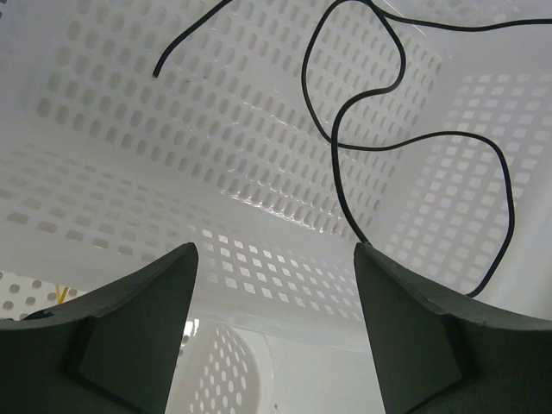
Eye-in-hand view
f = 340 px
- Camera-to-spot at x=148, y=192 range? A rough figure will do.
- Estimated at 0.22 m.
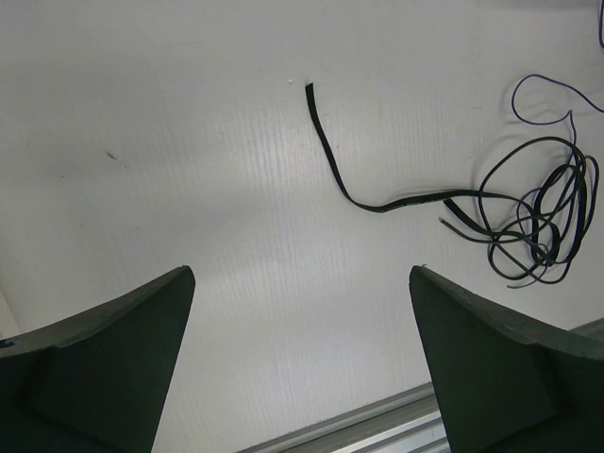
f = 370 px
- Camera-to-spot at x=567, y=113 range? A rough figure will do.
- Estimated at 0.36 m.
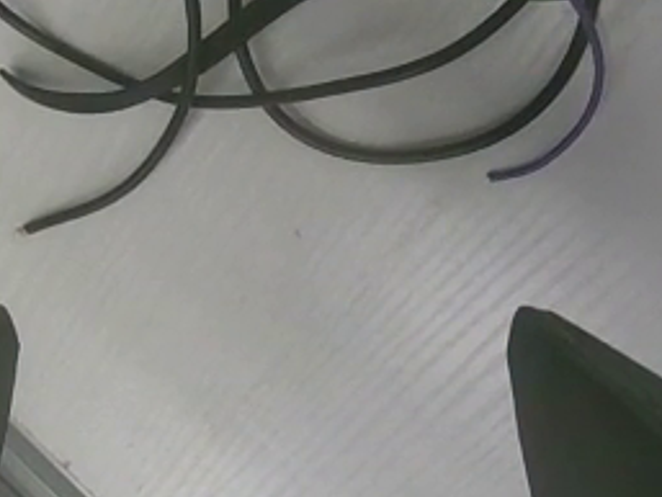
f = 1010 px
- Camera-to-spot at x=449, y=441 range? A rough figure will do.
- Estimated at 0.24 m.
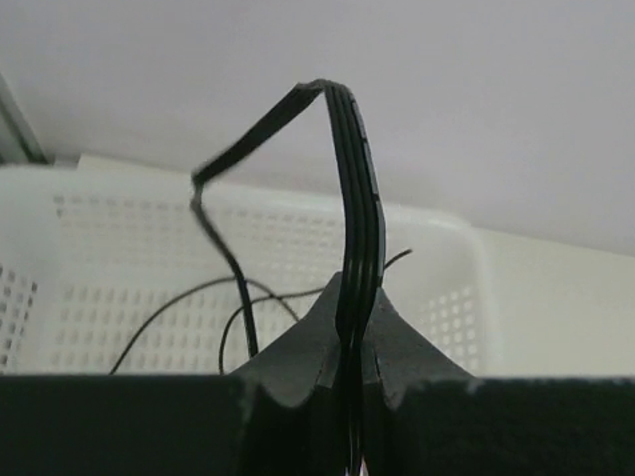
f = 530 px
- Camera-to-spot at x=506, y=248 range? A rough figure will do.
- Estimated at 0.51 m.
